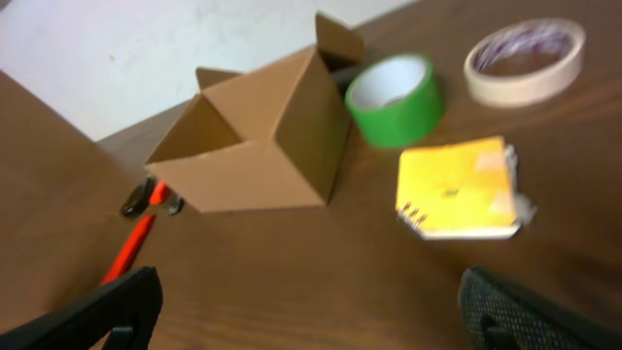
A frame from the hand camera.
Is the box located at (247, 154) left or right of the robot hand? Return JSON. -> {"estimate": "left"}
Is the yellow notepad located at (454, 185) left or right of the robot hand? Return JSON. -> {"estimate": "right"}
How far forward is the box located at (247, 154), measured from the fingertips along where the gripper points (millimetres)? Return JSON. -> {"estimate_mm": 185}
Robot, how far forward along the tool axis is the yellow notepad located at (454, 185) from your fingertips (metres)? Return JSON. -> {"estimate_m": 0.144}
